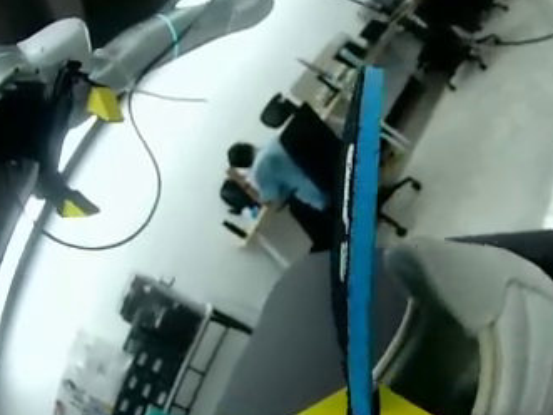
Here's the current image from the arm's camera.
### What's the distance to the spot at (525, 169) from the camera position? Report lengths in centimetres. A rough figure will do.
130

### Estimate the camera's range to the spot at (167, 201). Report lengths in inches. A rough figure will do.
120

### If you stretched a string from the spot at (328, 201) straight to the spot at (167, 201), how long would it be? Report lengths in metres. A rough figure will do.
1.54

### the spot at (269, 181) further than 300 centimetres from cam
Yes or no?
No.

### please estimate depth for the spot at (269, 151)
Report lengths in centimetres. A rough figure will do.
222

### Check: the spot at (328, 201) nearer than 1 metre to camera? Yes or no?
No.

